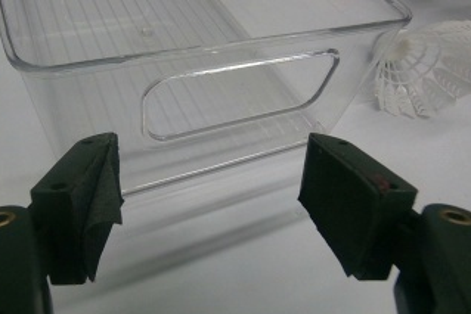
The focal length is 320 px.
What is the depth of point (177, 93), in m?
0.20
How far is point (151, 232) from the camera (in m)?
0.15
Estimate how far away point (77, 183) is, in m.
0.07
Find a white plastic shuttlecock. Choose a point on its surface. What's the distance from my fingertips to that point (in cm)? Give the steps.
Where the fingertips would meet: at (210, 163), depth ≈ 10.8 cm
White plastic shuttlecock: at (436, 58), depth ≈ 22.0 cm
Forward = object depth - fingertip depth = 22.0 - 10.8 = 11.2 cm
Right of the fingertips ≈ 16.1 cm
Down from the fingertips ≈ -7.8 cm
Distance = √(forward² + right² + down²) = √(11.2² + 16.1² + (-7.8)²) = 21.1 cm
